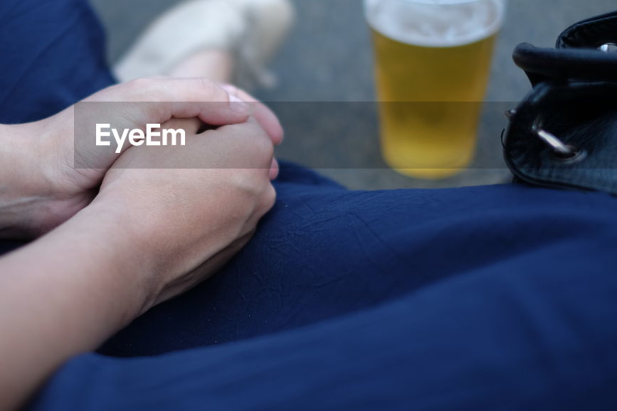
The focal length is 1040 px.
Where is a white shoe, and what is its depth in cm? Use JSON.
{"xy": [219, 29], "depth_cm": 64.4}
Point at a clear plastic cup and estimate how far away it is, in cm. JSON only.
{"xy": [432, 38], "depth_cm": 59.3}
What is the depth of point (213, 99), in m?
0.466
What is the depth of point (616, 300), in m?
0.344
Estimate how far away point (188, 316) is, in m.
0.431
